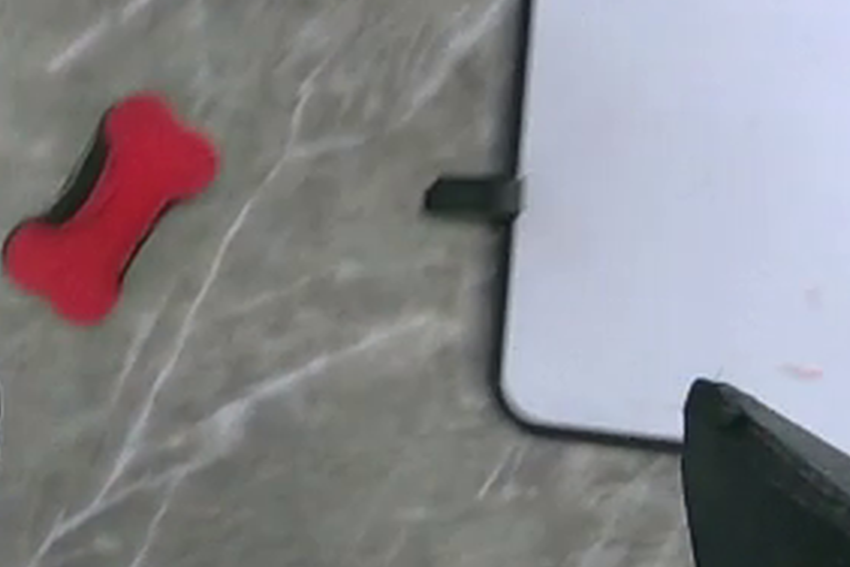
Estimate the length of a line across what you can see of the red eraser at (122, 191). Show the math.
Actual span ≈ 7.0 cm
Endpoints: (43, 294), (180, 118)
Span in the image = √((180 - 43)² + (294 - 118)²) = 223 px
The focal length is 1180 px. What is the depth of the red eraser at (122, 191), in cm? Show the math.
Depth = focal length · actual span / span in the image = 1180 · 7.0 / 223 = 37.0 cm
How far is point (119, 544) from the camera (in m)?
0.389
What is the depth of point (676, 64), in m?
0.401
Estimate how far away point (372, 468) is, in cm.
42.0
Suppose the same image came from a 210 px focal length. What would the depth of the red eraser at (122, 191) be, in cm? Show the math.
Depth = focal length · actual span / span in the image = 210 · 7.0 / 223 = 6.6 cm
